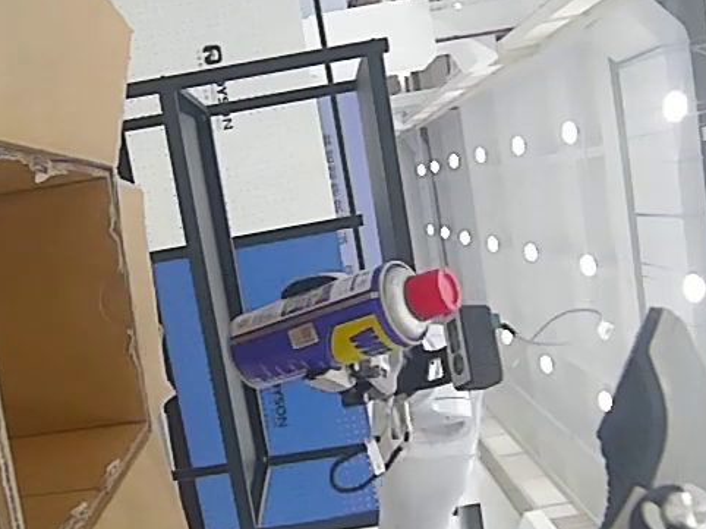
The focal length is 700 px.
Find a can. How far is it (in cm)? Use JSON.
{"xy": [381, 309], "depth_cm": 49.9}
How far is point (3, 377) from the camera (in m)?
0.627
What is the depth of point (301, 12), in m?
3.110
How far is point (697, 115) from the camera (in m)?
4.642
